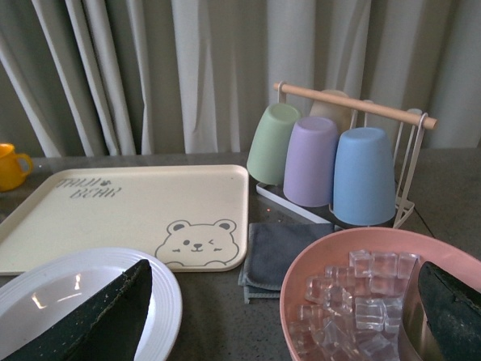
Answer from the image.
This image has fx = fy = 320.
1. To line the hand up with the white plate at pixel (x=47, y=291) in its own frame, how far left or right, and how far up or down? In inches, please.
The gripper should go 9.7in left and 7.9in down.
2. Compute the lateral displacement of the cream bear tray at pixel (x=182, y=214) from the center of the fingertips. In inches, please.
Around 5.1in left.
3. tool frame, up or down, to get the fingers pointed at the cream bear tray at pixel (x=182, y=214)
The gripper should go down.
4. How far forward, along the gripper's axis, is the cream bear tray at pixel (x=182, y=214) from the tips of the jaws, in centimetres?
35.1cm forward.
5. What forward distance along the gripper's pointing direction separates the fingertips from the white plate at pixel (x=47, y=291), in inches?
Around 7.1in to go.
